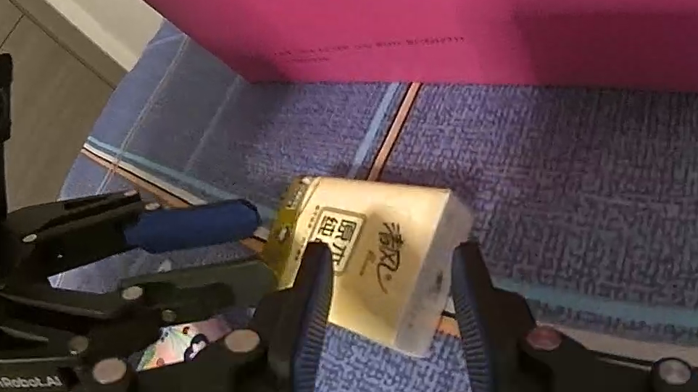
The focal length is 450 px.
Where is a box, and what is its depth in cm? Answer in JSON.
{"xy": [390, 237], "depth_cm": 13.8}
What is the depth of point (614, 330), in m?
0.11
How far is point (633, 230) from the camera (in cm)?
12.1
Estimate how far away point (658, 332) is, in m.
0.10
